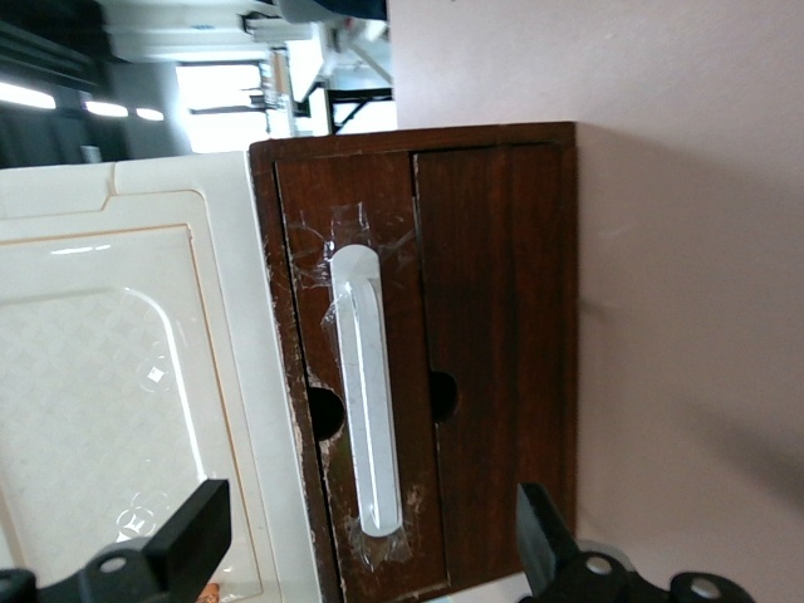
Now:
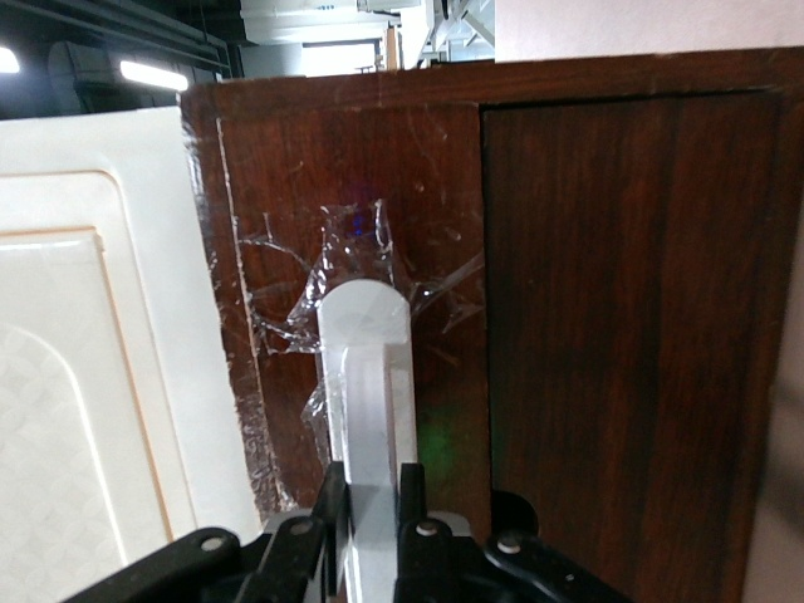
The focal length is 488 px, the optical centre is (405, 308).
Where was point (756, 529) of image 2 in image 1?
[577, 382]
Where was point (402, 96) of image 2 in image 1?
[371, 147]
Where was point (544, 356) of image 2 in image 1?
[455, 286]
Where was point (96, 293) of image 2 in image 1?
[185, 265]
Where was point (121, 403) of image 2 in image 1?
[198, 338]
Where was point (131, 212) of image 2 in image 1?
[211, 214]
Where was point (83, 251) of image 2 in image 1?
[179, 239]
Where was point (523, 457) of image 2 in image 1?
[448, 349]
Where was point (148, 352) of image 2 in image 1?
[218, 302]
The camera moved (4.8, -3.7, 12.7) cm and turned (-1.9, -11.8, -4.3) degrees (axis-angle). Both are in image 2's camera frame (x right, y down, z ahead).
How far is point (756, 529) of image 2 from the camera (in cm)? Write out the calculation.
In image 1: (577, 382)
Lens distortion: small
Corrected for the turn = (577, 382) rotated by (1.9, 11.8, 4.3) degrees = (693, 390)
Shift in y = 390 - 529 = -139 px
Pixels from centre = 390 - 308 = 82 px
Depth = (focal length * move down - pixels from centre * move ahead) / shift = (488 * (-3.7) - 82 * 12.7) / (-139) = (-1805.6 - 1041.4) / (-139) = -2847 / (-139) = 20.5 cm
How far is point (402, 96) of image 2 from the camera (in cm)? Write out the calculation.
In image 1: (371, 147)
Lens distortion: small
Corrected for the turn = (371, 147) rotated by (1.9, 11.8, 4.3) degrees = (485, 129)
Shift in x = 485 - 402 = 83 px
Pixels from centre = 485 - 405 = 80 px
Depth = (focal length * move right - pixels from centre * move ahead) / shift = (488 * 4.8 - 80 * 12.7) / 83 = (2342.4 - 1016) / 83 = 1326.4 / 83 = 16.0 cm
